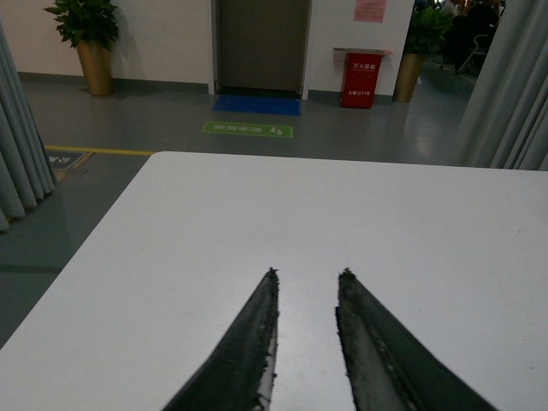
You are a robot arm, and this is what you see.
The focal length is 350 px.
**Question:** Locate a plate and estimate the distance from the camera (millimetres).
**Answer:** I don't see the plate anywhere in the frame.

